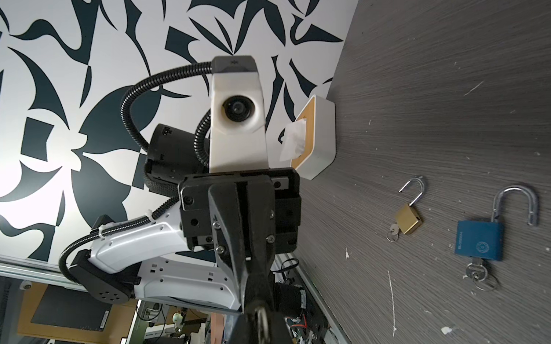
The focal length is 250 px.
* **the spot at pixel 357,328 vs the spot at pixel 201,187 depth delta (inches):** 7.8
* **the key near 261,324 z distance from camera (inches):** 3.4
* **the spot at pixel 221,204/the spot at pixel 293,56 farther from lens:** spot at pixel 293,56
* **depth at the spot at pixel 469,47 (inches):** 13.9
* **sensor-to-spot at pixel 51,0 distance (inches):** 22.8
* **distance the key near 261,324 to the spot at pixel 40,119 (inches):** 32.0
* **direct distance the spot at pixel 293,56–the spot at pixel 221,204 (inches):** 27.3
* **the spot at pixel 40,119 camera depth (inches):** 23.7
